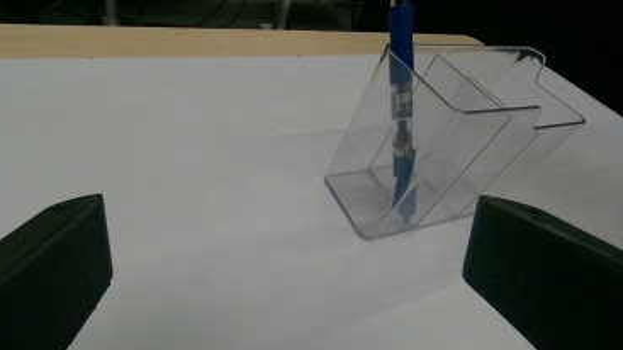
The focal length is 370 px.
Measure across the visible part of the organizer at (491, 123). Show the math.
Actual span ≈ 16.3 cm
Edge pixels: (333, 193), (543, 58)
Span in pixels = √((543 - 333)² + (193 - 58)²) = 250 px
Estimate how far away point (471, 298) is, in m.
0.225
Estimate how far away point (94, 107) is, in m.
0.266
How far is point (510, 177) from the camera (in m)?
0.242
